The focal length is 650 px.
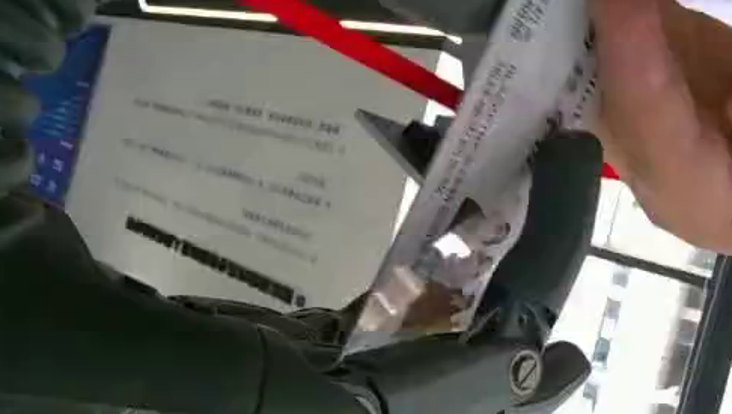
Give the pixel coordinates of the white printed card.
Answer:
(500,143)

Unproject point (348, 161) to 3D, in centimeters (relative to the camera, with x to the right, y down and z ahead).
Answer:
(-7.4, -23.1, 337.2)

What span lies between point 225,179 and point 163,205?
58.2 centimetres

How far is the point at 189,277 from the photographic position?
13.239 feet

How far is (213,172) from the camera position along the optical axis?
4.043m

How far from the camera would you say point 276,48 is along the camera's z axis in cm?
384.7

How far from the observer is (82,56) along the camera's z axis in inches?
207.19

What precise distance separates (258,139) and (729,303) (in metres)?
2.655

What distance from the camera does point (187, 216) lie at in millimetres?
4134

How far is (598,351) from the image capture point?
349.7cm

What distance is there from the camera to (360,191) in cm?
328.9

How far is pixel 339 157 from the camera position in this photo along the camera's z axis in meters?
3.408

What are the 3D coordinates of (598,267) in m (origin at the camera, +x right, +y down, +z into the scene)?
(1.316, 0.343, 3.541)

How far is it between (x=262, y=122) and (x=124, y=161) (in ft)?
4.361
